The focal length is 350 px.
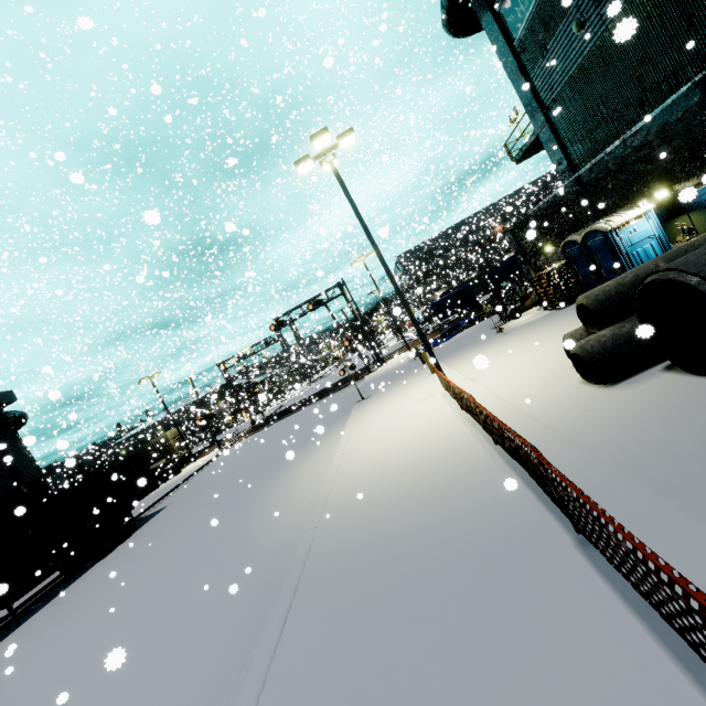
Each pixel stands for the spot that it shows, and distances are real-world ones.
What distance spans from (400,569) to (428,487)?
205cm

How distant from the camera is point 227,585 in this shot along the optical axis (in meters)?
7.66

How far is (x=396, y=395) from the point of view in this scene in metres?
16.6

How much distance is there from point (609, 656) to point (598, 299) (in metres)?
7.05

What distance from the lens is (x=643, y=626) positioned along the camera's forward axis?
281 centimetres

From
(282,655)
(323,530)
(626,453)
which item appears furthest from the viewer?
(323,530)

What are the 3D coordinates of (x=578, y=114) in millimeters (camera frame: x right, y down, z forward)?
(8483, -8980, 13273)

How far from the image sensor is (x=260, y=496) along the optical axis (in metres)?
12.9

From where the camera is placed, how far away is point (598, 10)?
10.7 metres

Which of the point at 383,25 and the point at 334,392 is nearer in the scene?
the point at 383,25

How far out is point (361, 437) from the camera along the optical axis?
12625mm

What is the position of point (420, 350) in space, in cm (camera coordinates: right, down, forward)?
(564, -23, 2933)

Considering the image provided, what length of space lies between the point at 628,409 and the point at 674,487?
7.56 ft

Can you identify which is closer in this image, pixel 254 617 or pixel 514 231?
pixel 254 617

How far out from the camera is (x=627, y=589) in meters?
3.14

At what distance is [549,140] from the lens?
49.5 ft

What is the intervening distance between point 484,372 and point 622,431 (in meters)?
7.65

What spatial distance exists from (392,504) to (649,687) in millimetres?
4560

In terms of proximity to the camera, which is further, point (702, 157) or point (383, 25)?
point (702, 157)

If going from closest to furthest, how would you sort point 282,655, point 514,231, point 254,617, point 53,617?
1. point 282,655
2. point 254,617
3. point 53,617
4. point 514,231

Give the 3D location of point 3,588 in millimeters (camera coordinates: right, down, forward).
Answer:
(-5818, 3925, 5883)

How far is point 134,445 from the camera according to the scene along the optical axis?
72500 mm

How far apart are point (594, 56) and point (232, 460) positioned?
28.0 m
